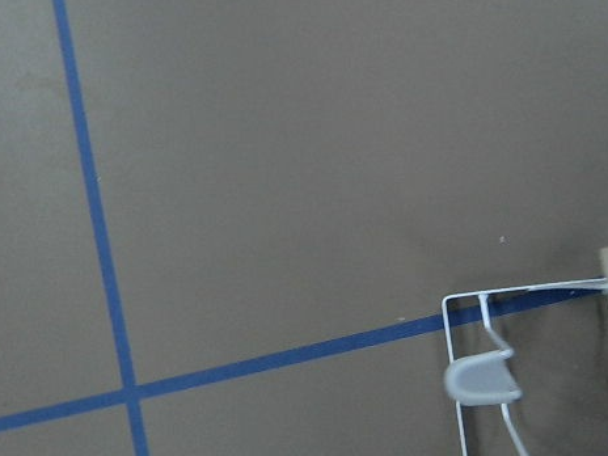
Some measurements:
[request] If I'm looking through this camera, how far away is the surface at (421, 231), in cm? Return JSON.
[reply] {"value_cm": 41.0}
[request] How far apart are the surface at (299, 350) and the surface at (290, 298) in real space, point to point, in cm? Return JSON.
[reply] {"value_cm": 3.6}
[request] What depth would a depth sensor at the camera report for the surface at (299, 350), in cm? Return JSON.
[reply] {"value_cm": 41.9}
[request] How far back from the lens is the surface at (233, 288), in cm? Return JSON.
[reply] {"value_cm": 43.4}
